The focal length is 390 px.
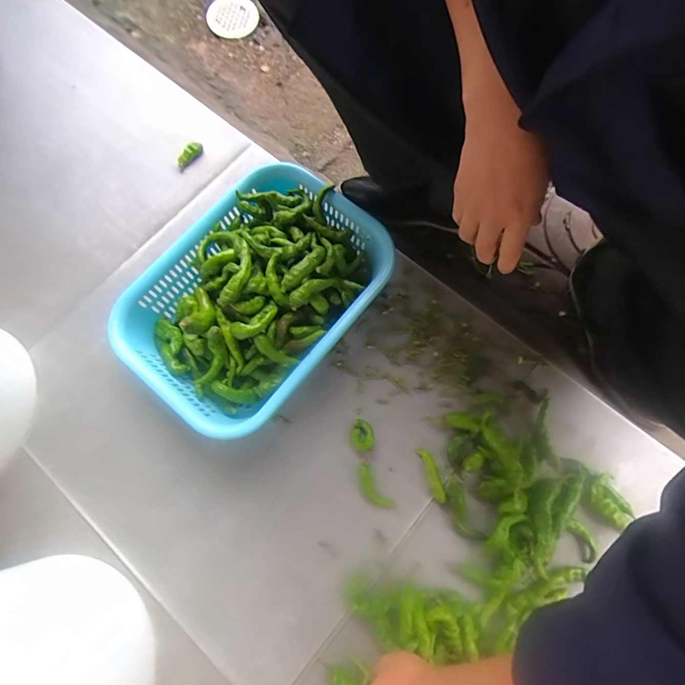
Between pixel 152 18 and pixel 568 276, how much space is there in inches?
37.17

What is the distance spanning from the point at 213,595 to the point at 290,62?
927 millimetres

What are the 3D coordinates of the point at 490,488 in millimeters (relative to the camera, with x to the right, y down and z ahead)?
(187, 185, 498)

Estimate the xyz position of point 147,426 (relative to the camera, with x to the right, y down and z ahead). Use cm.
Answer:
(-27.0, 11.6, 54.3)

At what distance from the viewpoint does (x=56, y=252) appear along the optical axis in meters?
0.72

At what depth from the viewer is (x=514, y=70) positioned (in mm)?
231

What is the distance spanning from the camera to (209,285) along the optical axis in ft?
1.70

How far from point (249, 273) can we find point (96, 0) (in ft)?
2.14

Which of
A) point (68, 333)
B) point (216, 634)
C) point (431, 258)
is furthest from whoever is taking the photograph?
point (431, 258)

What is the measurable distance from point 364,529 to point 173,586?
245 mm

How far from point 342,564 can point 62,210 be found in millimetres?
694

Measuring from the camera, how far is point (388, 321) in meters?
0.59

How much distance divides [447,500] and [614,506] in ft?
0.71

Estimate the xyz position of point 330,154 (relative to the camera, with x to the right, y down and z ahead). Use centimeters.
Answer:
(-2.2, -34.3, 71.6)

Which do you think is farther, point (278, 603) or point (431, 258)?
point (431, 258)

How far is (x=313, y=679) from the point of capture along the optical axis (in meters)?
0.47

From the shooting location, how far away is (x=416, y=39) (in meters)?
0.39

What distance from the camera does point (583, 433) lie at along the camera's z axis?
0.57 m

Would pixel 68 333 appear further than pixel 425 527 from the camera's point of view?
Yes

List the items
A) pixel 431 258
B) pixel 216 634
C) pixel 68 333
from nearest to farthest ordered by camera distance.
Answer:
1. pixel 216 634
2. pixel 68 333
3. pixel 431 258

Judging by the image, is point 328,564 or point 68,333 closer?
point 328,564

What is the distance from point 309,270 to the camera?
1.653 ft

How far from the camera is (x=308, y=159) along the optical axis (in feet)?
2.34
